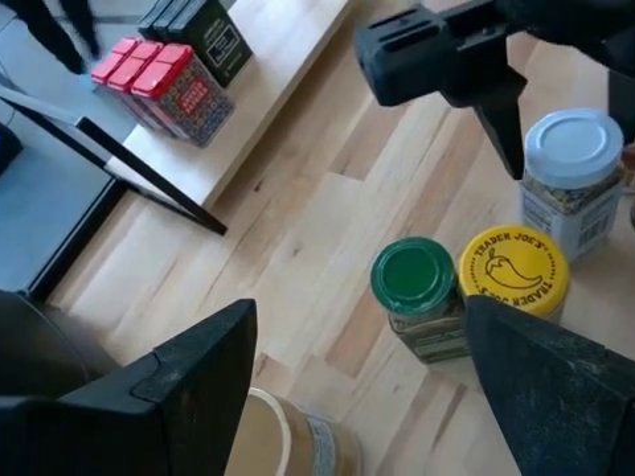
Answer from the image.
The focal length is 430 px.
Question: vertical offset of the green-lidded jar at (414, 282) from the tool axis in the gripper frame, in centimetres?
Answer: down: 4.0 cm

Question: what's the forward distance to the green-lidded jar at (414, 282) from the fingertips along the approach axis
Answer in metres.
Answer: 0.105 m

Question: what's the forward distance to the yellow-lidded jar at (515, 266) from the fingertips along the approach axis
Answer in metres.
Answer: 0.090 m

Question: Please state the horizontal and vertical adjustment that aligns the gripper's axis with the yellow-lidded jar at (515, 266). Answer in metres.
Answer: right: 0.084 m, then down: 0.025 m

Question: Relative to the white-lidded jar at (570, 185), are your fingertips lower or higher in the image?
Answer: lower

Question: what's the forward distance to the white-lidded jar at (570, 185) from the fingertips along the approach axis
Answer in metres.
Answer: 0.120 m

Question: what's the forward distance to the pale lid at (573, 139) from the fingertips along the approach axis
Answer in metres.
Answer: 0.130 m

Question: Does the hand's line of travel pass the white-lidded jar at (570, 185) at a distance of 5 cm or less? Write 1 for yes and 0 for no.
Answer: 0

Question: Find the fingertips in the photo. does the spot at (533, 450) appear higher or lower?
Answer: lower

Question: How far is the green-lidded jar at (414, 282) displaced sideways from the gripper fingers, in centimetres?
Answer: right: 4.0 cm

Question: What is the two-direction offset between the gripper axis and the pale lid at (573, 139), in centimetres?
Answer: right: 12.3 cm, then up: 3.0 cm

